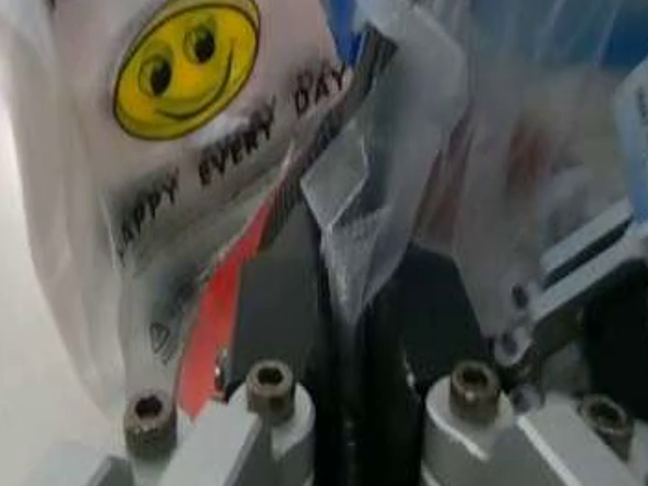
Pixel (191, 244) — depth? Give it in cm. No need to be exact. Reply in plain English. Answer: Pixel (191, 244) sits about 45 centimetres away.
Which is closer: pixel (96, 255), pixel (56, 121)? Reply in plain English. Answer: Pixel (56, 121) sits closer.
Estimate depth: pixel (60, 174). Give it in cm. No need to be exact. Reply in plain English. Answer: 34 centimetres.
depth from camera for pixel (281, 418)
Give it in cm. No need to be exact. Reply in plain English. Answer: 8 centimetres or so.
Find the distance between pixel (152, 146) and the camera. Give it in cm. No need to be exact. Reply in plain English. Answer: Roughly 42 centimetres from the viewpoint.
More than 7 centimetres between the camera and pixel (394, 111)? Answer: Yes
